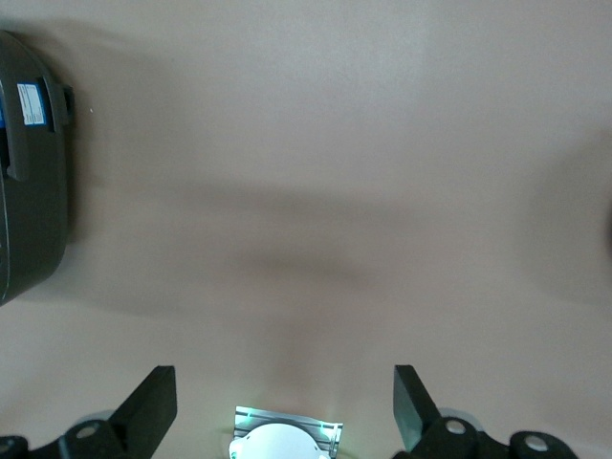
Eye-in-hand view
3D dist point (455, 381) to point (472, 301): 151 mm
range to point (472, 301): 572 mm
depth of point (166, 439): 695 mm
